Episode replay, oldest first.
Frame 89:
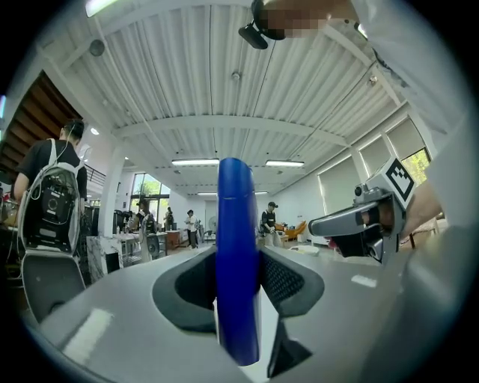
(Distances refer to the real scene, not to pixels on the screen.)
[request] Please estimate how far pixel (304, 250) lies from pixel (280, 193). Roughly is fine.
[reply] Best guess: 3.8 m.
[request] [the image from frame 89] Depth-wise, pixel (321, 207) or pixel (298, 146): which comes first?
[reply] Pixel (298, 146), it seems.
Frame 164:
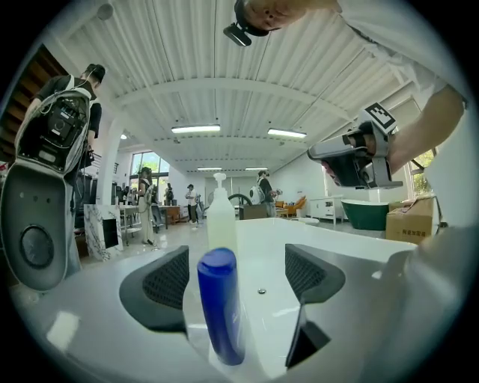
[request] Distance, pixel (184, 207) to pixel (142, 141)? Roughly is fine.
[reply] About 3.5 m, straight-line.
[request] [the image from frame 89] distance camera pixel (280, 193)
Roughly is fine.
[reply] About 6.0 m from the camera.
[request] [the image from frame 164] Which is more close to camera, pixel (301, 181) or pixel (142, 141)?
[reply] Should be pixel (142, 141).
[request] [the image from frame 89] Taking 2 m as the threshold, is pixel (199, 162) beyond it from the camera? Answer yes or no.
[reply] Yes
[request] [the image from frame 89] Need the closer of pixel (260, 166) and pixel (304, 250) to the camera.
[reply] Pixel (304, 250), by the look of it.
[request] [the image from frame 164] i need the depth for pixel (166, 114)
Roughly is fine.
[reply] It's 2.0 m away.
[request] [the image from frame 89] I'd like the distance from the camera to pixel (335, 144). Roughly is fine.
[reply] Approximately 2.5 m.
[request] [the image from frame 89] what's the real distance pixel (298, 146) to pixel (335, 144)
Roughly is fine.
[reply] About 1.2 m.
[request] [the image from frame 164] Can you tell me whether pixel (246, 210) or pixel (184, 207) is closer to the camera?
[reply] Pixel (246, 210) is nearer the lens.
